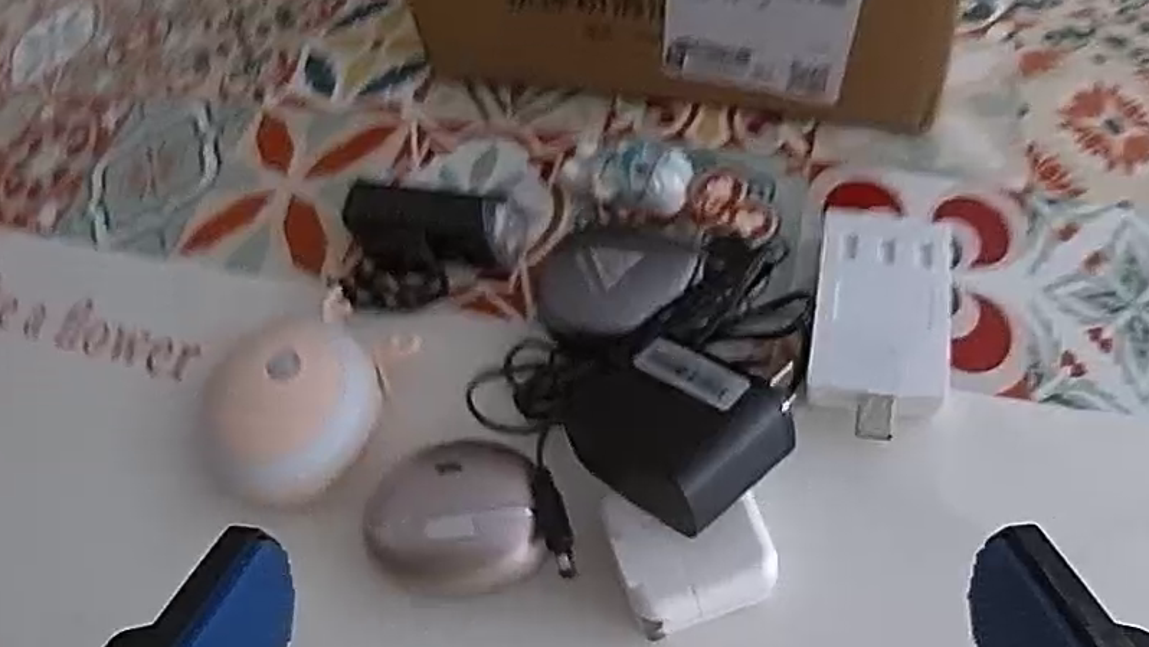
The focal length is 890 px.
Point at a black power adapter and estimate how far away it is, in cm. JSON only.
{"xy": [688, 445], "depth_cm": 23.5}
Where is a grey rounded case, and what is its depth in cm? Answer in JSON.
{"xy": [616, 275], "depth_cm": 30.6}
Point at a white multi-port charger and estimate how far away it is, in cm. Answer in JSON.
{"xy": [883, 316], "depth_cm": 29.9}
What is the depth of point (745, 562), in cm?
24.4
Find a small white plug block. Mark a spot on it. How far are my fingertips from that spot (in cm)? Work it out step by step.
Where the fingertips would meet: pixel (635, 535), depth: about 12.9 cm
Small white plug block: pixel (696, 568), depth: about 24.3 cm
Ahead = object depth - fingertip depth = 24.3 - 12.9 = 11.4 cm
Right of the fingertips: about 1.8 cm
Down from the fingertips: about 4.2 cm
Straight-line distance = sqrt(ahead^2 + right^2 + down^2) = sqrt(11.4^2 + 1.8^2 + 4.2^2) = 12.3 cm
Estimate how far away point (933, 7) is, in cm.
30.5
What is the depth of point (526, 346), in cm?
32.6
